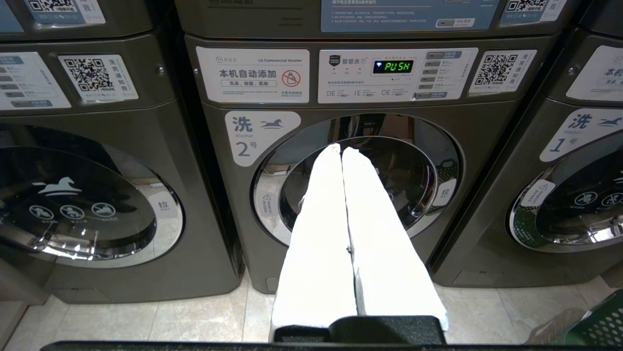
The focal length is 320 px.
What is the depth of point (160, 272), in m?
1.045
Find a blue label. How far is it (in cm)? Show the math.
Position in the image: (371, 16)
Edges: (321, 16), (493, 16)
Span in the image = 493 - 321 = 172 px
Real span: about 27.8 cm
Depth = focal length * real span / span in the image = 320 * 27.8 / 172 = 51.7 cm
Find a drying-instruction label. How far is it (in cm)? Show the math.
Position in the image: (251, 76)
Edges: (202, 74), (309, 77)
Span in the image = sqrt((309 - 202)^2 + (77 - 74)^2) = 107 px
Real span: about 18.9 cm
Depth = focal length * real span / span in the image = 320 * 18.9 / 107 = 56.5 cm
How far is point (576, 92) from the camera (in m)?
0.624
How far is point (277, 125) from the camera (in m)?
0.640
